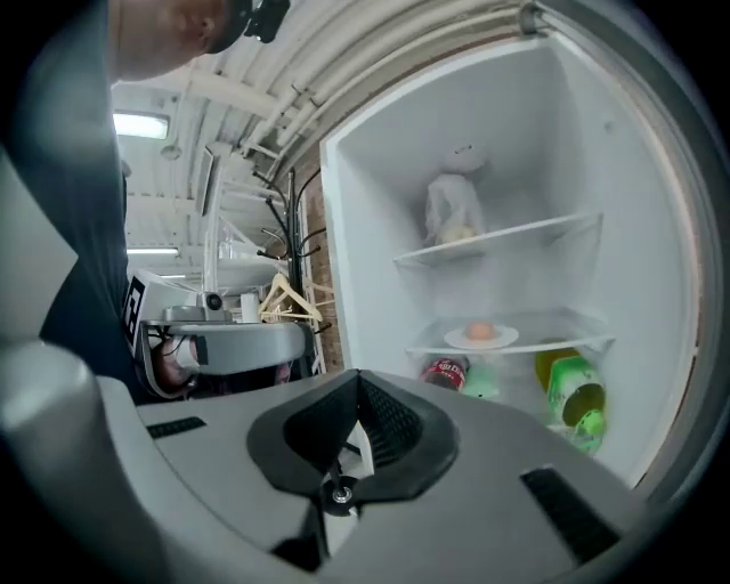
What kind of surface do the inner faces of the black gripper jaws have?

They have a textured, dimpled-looking grid pattern.

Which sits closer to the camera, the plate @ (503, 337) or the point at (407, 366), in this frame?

the plate @ (503, 337)

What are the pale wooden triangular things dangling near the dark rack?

Clothes hangers

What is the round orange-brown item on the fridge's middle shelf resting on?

It is resting on a white plate.

